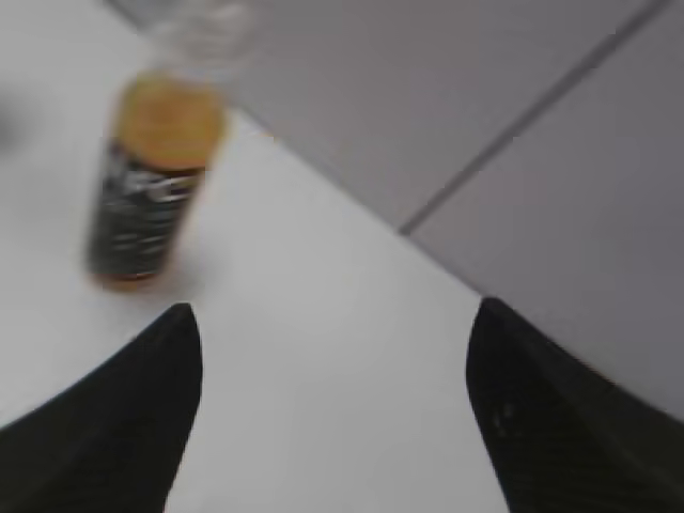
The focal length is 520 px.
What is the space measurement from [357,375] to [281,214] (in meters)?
0.123

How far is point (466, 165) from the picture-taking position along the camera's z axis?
0.383 meters

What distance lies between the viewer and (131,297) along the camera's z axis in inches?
11.71

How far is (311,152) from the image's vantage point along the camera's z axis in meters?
0.412

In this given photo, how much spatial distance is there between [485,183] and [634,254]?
118mm

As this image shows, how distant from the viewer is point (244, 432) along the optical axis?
0.288 m

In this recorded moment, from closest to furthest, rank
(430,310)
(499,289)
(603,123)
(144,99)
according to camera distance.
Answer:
(144,99)
(603,123)
(430,310)
(499,289)

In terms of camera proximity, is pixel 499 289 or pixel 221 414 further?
pixel 499 289

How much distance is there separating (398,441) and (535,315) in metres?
0.196

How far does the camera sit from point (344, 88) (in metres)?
0.384

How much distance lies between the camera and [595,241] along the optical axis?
386mm

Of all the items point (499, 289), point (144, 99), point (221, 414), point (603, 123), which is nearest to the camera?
point (144, 99)

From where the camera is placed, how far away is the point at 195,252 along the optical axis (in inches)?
12.91

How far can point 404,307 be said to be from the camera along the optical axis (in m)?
0.378

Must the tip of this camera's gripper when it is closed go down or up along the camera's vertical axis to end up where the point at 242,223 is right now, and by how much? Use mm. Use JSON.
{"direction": "up", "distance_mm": 34}

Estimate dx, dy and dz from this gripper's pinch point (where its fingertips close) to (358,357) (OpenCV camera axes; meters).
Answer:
(0.010, 0.053, 0.221)

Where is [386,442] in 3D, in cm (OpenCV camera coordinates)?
(2.6, 12.6, 32.2)

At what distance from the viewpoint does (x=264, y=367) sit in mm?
311

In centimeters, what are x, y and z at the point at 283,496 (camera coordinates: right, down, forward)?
(-3.2, 13.8, 28.1)

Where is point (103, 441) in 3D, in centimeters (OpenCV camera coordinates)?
(-3.2, 2.7, 7.0)

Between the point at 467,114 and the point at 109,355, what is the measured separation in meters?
0.266

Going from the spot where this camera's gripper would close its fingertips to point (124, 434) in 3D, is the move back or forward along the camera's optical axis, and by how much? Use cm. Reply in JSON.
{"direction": "back", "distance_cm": 4.3}

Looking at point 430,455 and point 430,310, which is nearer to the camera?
point 430,455

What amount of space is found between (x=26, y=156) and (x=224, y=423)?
0.636 feet

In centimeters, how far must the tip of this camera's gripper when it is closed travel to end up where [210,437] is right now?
19.1

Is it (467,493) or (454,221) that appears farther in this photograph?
(454,221)

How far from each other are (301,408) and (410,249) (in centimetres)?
15.5
